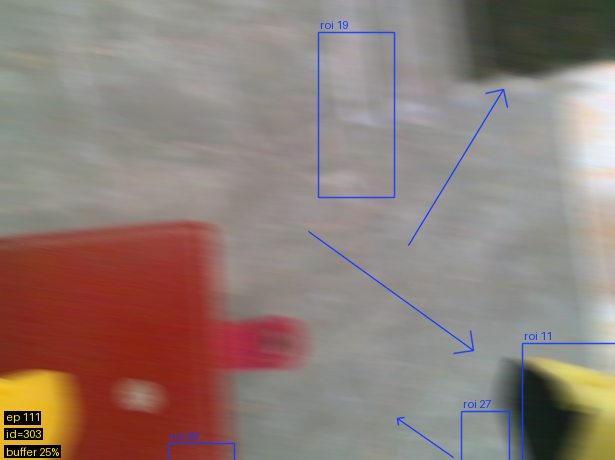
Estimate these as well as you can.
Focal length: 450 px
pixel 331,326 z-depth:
250 millimetres
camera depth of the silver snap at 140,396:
133 millimetres
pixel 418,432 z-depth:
289 millimetres
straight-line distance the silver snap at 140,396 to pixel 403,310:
193 millimetres
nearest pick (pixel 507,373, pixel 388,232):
pixel 388,232
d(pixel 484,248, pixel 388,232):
113 millimetres
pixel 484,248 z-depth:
359 millimetres
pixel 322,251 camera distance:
251 millimetres
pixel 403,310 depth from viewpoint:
290 millimetres
